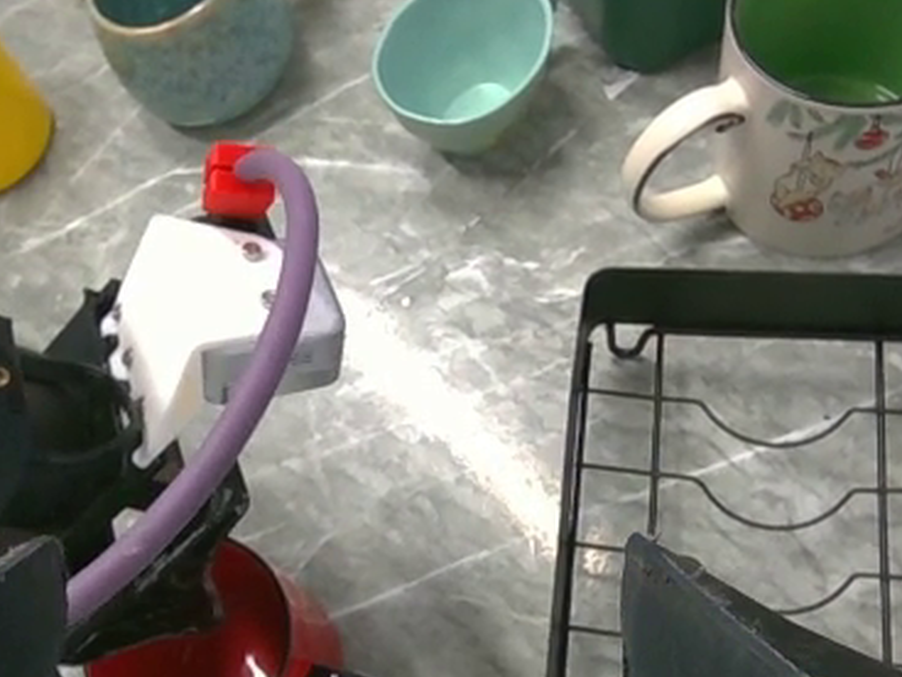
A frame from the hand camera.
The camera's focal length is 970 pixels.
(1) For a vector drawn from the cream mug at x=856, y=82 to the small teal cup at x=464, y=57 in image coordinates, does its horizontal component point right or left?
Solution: left
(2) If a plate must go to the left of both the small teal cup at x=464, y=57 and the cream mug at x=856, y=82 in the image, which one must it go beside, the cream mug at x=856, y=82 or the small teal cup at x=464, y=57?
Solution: the small teal cup
